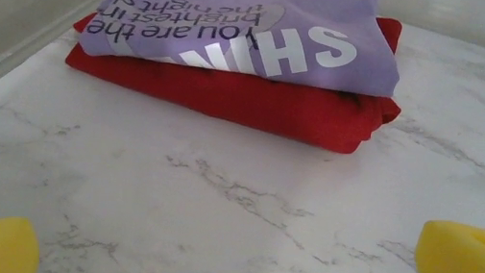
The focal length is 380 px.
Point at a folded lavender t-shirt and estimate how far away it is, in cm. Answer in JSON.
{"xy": [244, 0], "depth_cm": 29.2}
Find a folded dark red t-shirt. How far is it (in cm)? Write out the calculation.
Location: (282, 99)
Edges: (104, 80), (378, 128)
Size in the image = √((378 − 104)² + (128 − 80)²) = 278 px
Real size ≈ 20.0 cm
Distance = focal length × real size ÷ size in the image = 380 × 20.0 ÷ 278 = 27.3 cm
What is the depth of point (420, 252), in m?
0.094
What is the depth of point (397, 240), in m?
0.224
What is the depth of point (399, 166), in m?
0.271
